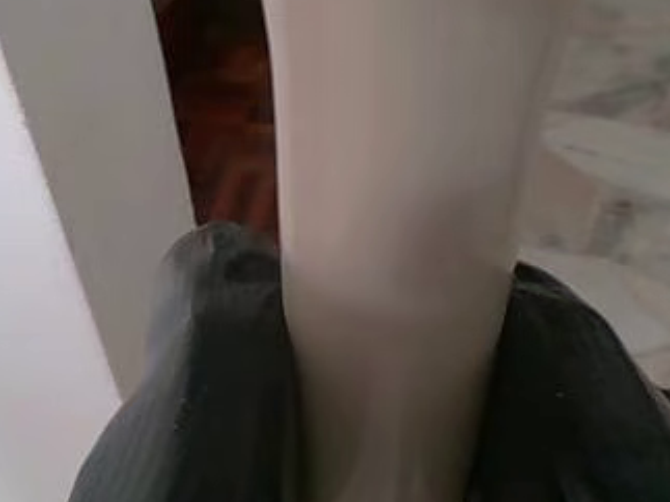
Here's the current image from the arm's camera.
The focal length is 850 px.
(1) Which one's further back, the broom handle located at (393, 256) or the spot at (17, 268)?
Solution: the spot at (17, 268)
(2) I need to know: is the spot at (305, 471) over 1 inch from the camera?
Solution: yes
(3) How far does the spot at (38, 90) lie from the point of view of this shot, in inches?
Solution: 13.5 inches
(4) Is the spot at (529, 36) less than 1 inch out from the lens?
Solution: no
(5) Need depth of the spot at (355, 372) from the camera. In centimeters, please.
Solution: 7.4 centimeters
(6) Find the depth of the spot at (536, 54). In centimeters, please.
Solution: 6.2 centimeters
